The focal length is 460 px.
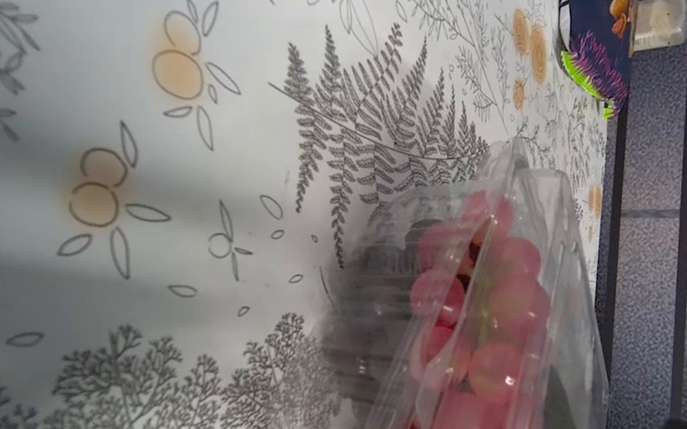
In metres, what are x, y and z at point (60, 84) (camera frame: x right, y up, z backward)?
(-0.056, 0.024, -0.112)

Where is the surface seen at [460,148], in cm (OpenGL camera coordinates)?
(6.4, 3.3, -24.7)

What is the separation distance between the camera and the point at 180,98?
131mm

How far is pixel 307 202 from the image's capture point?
6.40 inches

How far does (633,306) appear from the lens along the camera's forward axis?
1.794 ft

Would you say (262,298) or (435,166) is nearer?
(262,298)

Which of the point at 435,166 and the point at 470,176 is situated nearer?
the point at 435,166

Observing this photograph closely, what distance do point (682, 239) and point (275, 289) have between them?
23.12 inches

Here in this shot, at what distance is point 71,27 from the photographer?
0.11 m

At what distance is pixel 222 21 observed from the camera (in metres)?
0.14

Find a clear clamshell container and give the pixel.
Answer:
[564,281]

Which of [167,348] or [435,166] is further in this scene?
[435,166]

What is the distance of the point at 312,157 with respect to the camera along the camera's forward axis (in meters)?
0.16

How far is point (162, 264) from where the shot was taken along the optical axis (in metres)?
0.12

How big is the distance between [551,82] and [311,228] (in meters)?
0.30

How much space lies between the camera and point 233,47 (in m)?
0.14

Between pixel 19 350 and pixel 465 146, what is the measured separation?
0.681 feet

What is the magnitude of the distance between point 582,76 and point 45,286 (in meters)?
0.41
